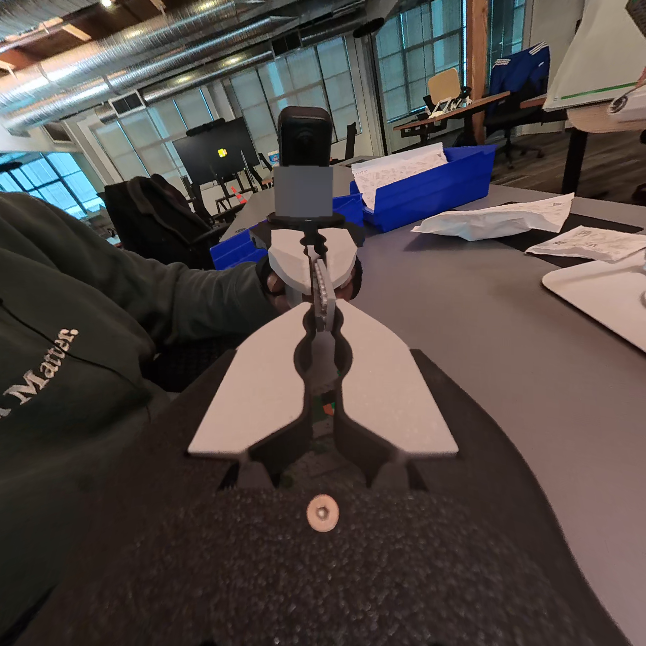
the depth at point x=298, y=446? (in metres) Its depth is about 0.073 m.
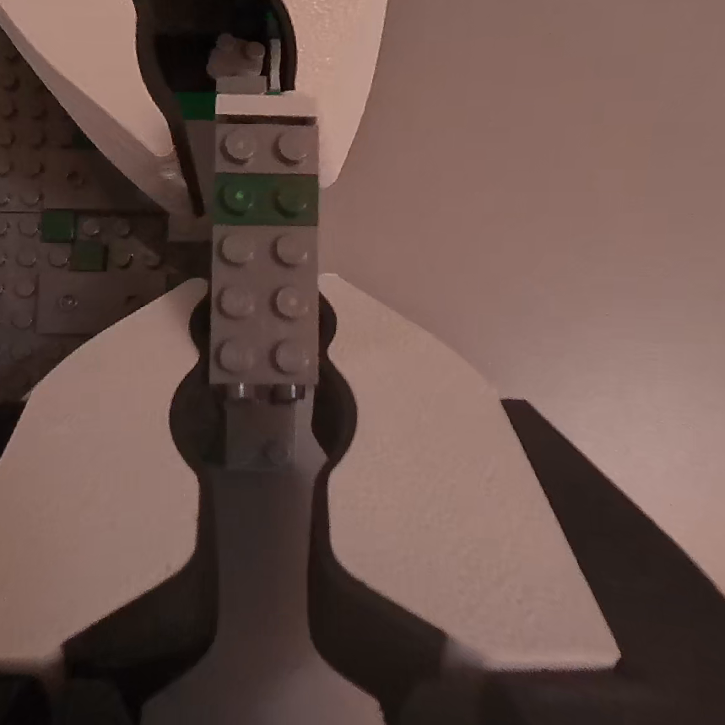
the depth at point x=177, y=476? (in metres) Its depth is about 0.081 m.
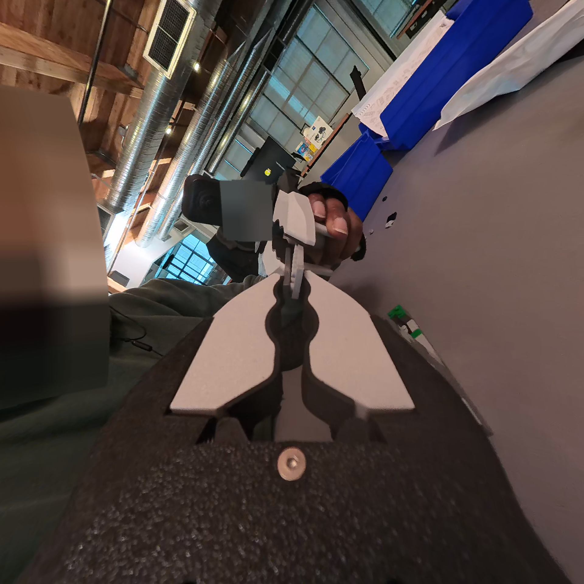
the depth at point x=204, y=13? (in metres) Its depth is about 2.675 m.
